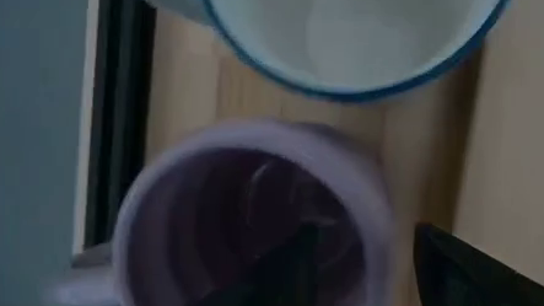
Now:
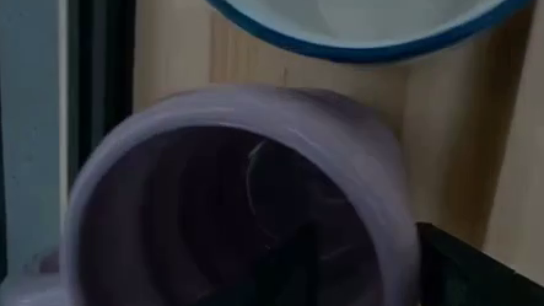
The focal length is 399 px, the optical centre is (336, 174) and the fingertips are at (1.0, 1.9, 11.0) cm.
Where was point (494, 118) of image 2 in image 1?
[457, 144]
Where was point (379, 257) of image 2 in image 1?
[365, 260]
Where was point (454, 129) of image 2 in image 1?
[426, 154]
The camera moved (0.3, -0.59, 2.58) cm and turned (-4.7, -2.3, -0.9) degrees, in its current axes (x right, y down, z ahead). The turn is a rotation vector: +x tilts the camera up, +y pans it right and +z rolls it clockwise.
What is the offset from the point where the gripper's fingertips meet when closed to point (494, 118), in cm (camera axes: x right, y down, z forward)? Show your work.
In image 1: (457, 144)
Lens distortion: small
Without the rotation = (457, 144) rotated by (4.7, 2.3, 0.9) degrees = (477, 112)
Shift in x = 477 - 494 = -17 px
Pixels from centre = 477 - 336 = 141 px
Depth = (focal length × move right - pixels from centre × move ahead) / shift = (399 × 0.3 - 141 × 2.58) / (-17) = (119.7 - 363.78) / (-17) = -244.08 / (-17) = 14.4 cm
Right of the camera = (x - centre x) × depth / focal length = (494 - 336) × 14.4 / 399 = 5.7 cm
Down from the camera = (y - centre y) × depth / focal length = (118 - 174) × 14.4 / 399 = -2.0 cm
From the fingertips = (right, down, depth) - fingertips = (5.7, -2.0, 14.4) - (1.0, 1.9, 11.0) = (4.7, -3.9, 3.4) cm
Between the fingers? no
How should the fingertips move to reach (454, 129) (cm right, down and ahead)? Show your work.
In image 1: (426, 154)
Lens distortion: small, but there's too little parallax to triangulate reliably
Estimated depth ≈ 14.6 cm
Right of the camera = (x - centre x) × depth / focal length = (454 - 336) × 14.6 / 399 = 4.3 cm
Down from the camera = (y - centre y) × depth / focal length = (129 - 174) × 14.6 / 399 = -1.6 cm
From the fingertips = (right, down, depth) - fingertips = (4.3, -1.6, 14.6) - (1.0, 1.9, 11.0) = (3.3, -3.5, 3.6) cm
Between the fingers? no
